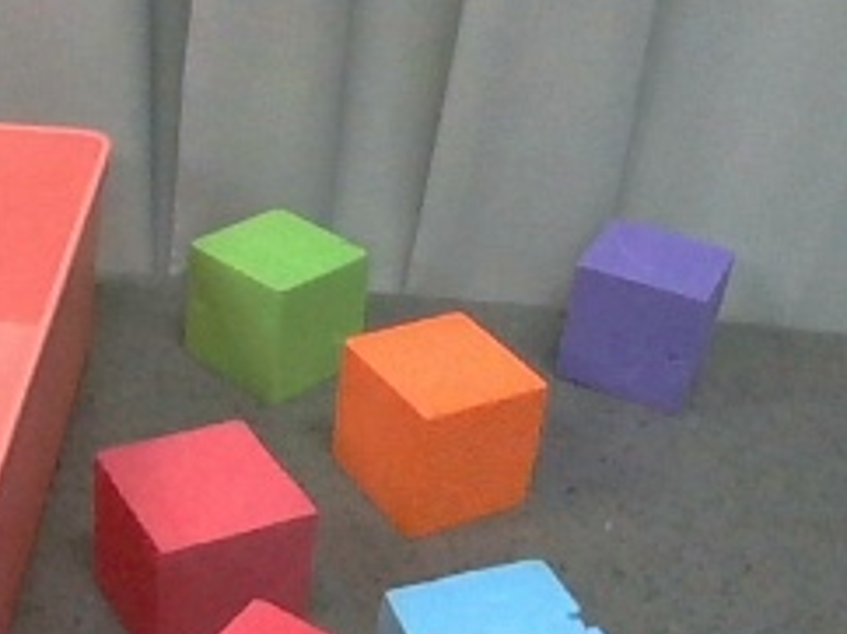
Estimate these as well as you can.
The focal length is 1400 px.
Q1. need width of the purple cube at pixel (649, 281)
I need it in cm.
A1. 6.6 cm

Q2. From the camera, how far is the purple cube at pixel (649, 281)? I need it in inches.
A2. 24.8 in

